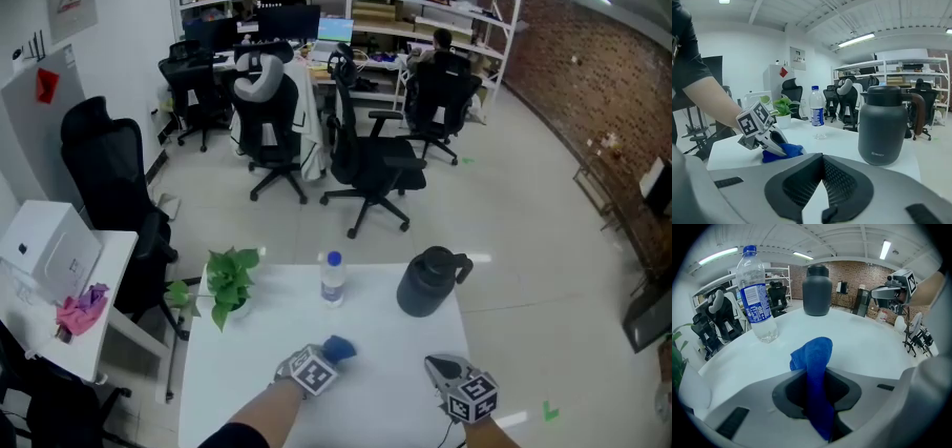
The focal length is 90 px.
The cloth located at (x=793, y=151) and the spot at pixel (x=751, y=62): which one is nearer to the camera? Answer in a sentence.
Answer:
That would be the cloth located at (x=793, y=151).
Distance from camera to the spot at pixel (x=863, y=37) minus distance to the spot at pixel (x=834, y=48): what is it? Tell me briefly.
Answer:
Something like -132 cm.
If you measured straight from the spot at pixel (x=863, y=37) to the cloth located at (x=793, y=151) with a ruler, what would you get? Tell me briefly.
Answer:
About 309 cm, straight-line.
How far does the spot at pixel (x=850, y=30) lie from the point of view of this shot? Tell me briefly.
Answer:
212 cm, roughly.
